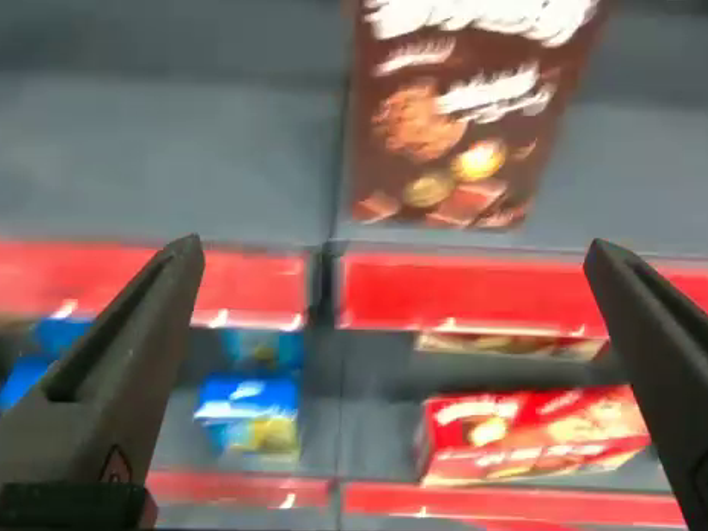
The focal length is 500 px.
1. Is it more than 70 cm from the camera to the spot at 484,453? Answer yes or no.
No.
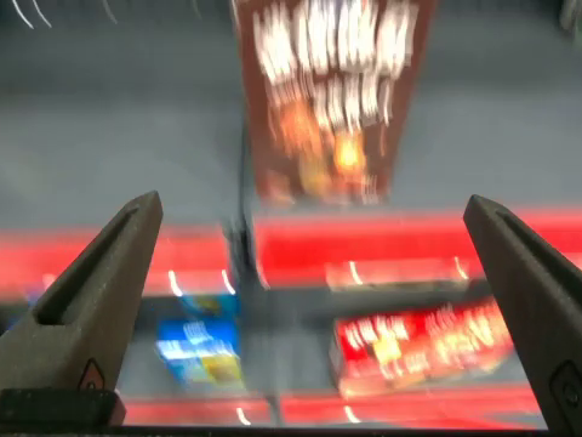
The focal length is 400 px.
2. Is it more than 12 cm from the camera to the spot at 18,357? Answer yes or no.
No.
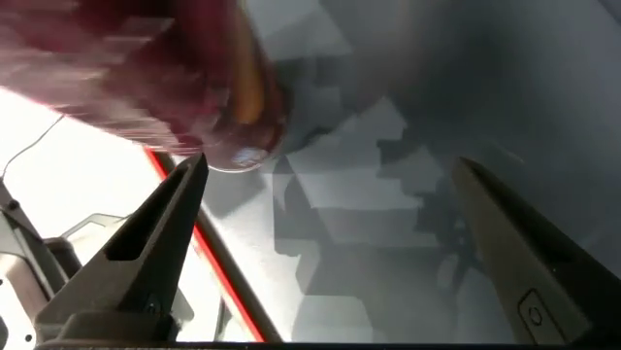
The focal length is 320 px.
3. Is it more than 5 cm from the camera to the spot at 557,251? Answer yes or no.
Yes.
